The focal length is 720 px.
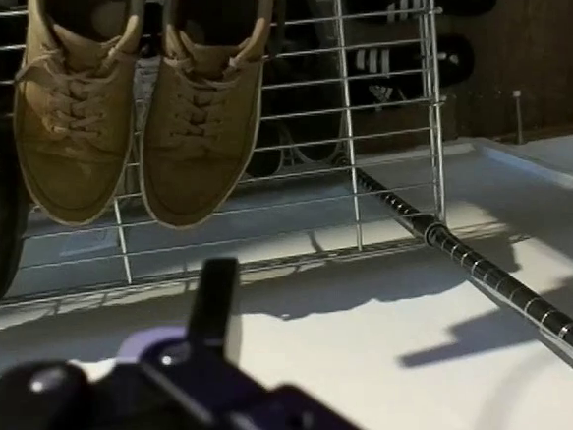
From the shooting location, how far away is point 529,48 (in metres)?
1.27

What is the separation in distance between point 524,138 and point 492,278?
761 mm

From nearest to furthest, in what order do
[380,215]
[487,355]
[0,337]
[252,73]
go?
[487,355] → [252,73] → [0,337] → [380,215]

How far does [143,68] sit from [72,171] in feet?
0.36

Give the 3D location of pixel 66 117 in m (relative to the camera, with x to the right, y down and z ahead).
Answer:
(-0.182, -0.081, 0.603)

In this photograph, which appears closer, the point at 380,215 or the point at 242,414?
the point at 242,414

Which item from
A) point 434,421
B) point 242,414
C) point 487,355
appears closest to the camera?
point 242,414

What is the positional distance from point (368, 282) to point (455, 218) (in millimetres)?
212

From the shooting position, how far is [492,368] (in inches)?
21.29

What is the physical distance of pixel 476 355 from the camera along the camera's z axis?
22.04 inches

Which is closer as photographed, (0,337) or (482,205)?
(0,337)

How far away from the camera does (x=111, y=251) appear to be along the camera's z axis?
90.2cm

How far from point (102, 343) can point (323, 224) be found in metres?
0.34

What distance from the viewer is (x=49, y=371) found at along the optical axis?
0.11 meters

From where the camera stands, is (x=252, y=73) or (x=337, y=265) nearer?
(x=252, y=73)

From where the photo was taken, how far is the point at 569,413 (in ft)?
1.55

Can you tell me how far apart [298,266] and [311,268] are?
0.02 m

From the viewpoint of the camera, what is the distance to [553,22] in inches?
49.74

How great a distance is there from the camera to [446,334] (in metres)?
0.60

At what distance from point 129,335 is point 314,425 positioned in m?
0.61

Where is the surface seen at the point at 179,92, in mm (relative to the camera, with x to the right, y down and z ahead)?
(-88, -101, 599)

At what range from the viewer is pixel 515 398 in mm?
500

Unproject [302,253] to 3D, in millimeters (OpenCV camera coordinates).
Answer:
(18, 44, 834)
